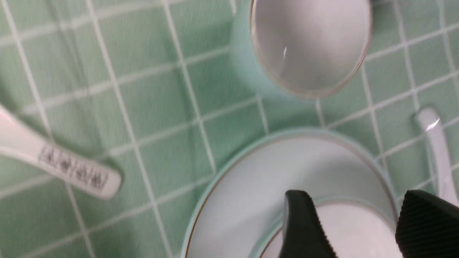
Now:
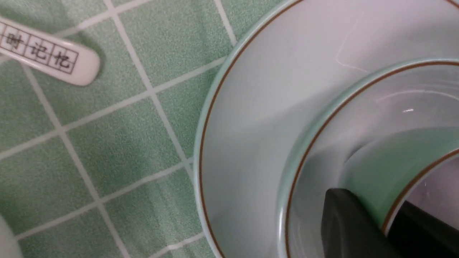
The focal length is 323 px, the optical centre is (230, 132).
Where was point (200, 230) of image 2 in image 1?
out of view
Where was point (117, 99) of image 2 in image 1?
[129, 207]
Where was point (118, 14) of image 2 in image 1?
[137, 149]
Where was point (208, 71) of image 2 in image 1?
[195, 187]
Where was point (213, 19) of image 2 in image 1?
[201, 152]
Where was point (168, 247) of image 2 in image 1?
out of view
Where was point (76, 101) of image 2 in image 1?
[99, 209]
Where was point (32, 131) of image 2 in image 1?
[63, 231]
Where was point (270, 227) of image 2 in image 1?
out of view
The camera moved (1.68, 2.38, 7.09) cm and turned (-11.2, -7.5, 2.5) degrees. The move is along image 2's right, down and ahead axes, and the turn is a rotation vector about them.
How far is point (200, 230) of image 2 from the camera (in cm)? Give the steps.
Same point in image 1: out of view, so can't triangulate
Estimated depth ≈ 16.9 cm
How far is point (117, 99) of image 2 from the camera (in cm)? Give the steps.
Same point in image 1: (129, 207)
Lens distortion: small
With the camera's turn undone = (129, 207) rotated by (11.2, 7.5, -2.5) degrees = (178, 144)
Disparity in x = 178 − 117 = 61 px
Pixels from centre = 178 − 230 = -52 px
Depth = (focal length × move right − pixels from centre × move ahead) ÷ disparity = (323 × 1.68 − (-52) × 7.09) ÷ 61 = (542.64 − (-368.68)) ÷ 61 = 911.32 ÷ 61 = 14.9 cm
